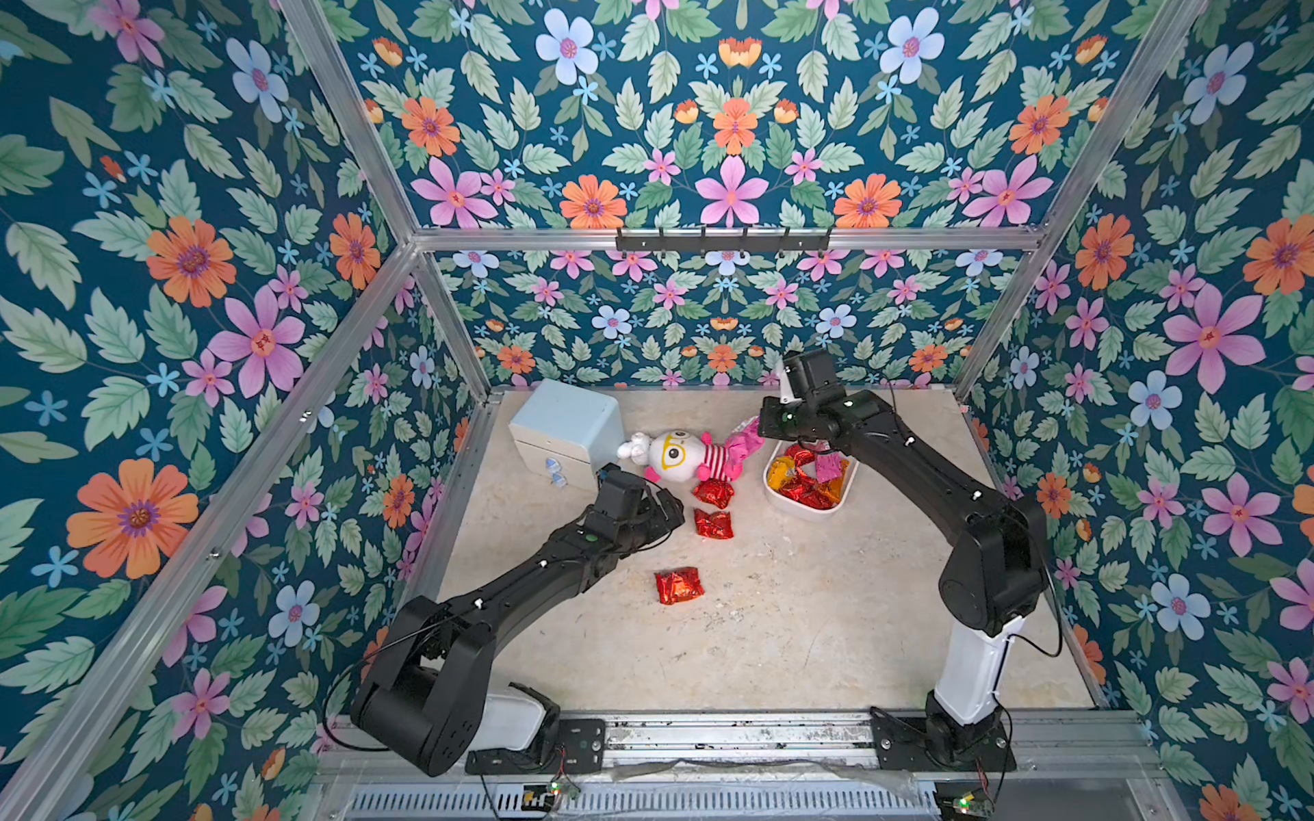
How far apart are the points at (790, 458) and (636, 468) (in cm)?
32.7
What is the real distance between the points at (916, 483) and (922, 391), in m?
0.766
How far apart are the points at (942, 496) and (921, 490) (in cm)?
2.6
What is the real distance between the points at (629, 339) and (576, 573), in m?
0.683
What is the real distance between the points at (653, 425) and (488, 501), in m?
0.389
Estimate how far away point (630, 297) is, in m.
1.073
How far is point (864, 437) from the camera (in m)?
0.610
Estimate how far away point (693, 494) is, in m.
1.027
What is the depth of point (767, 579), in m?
0.924
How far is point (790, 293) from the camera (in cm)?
106.8
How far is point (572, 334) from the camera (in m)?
1.144
